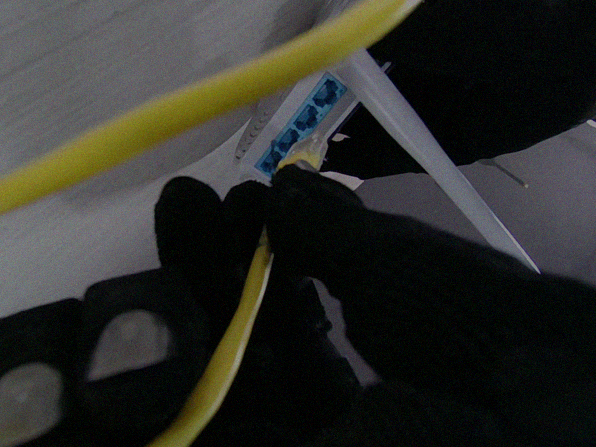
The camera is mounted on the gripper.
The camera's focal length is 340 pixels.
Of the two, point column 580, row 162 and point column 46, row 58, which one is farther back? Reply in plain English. Between point column 580, row 162 and point column 46, row 58, the one lying at greater depth is point column 580, row 162.
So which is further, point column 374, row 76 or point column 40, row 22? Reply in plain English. From the camera's viewpoint, the farther of point column 374, row 76 and point column 40, row 22 is point column 374, row 76.
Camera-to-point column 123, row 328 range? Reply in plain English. The depth of point column 123, row 328 is 0.063m.
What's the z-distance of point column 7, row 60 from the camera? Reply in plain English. In this image, the depth of point column 7, row 60 is roughly 0.097m.
